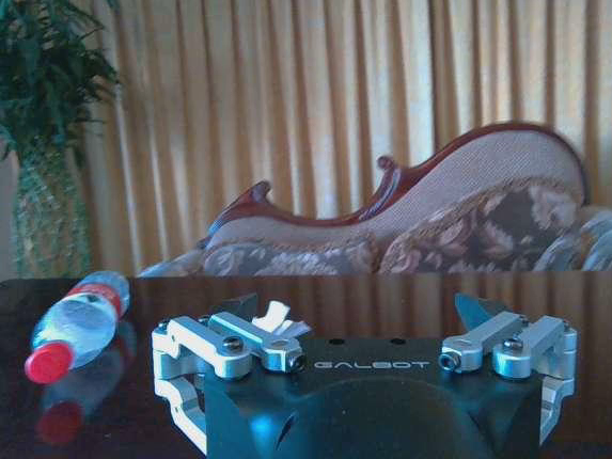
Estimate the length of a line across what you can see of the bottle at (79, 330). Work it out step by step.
Actual size ~ 6.6 cm
Edges: (54, 305), (99, 351)
Size in pixels = sqrt((99 - 54)**2 + (351 - 305)**2) = 64 px
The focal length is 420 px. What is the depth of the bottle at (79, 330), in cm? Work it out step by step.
Depth = focal length * actual size / size in pixels = 420 * 6.6 / 64 = 43.3 cm
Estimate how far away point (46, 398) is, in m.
0.366
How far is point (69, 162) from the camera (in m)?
2.103
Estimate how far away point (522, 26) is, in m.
2.170
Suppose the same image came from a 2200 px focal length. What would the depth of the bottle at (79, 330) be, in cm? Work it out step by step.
Depth = focal length * actual size / size in pixels = 2200 * 6.6 / 64 = 226.9 cm
